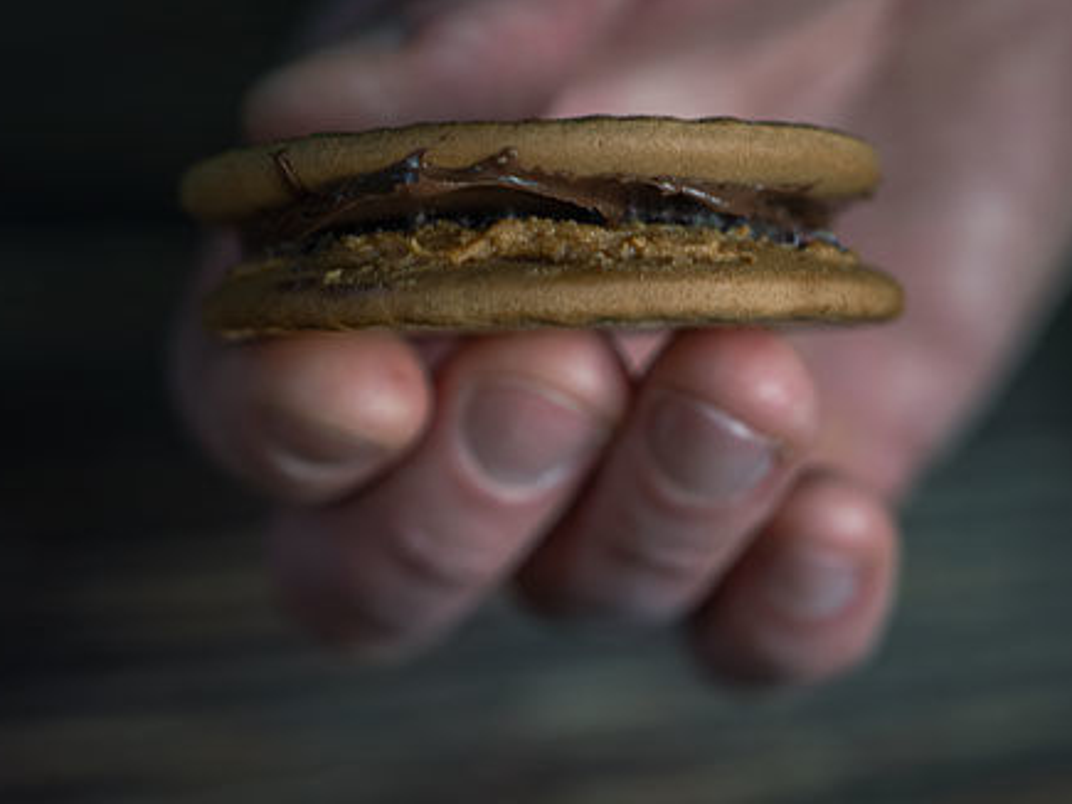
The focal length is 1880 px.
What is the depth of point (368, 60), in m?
0.211
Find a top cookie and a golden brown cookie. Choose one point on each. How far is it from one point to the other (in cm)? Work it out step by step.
Top cookie: pixel (540, 151), depth ~ 17.3 cm
Golden brown cookie: pixel (540, 225), depth ~ 18.3 cm
Gap across the image ~ 0.6 cm
Depth gap = 18.3 - 17.3 = 1.0 cm
Straight-line distance = sqrt(gap across the image**2 + depth gap**2) = sqrt(0.6**2 + 1.0**2) = 1.2 cm
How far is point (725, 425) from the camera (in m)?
0.210
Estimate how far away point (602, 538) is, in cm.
23.0
